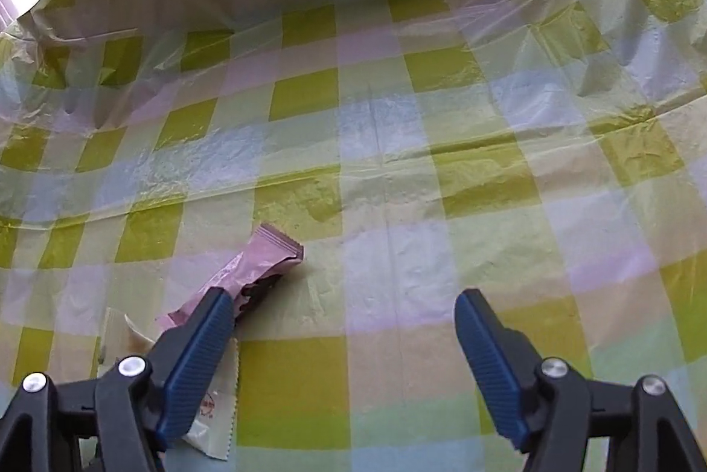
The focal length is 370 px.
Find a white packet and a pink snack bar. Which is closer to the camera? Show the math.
White packet: pixel (211, 434), depth ≈ 14.5 cm
Pink snack bar: pixel (271, 254), depth ≈ 18.4 cm
Comparison: 14.5 < 18.4
Closer: white packet
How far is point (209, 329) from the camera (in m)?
0.088
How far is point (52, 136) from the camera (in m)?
0.320
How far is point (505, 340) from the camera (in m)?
0.086
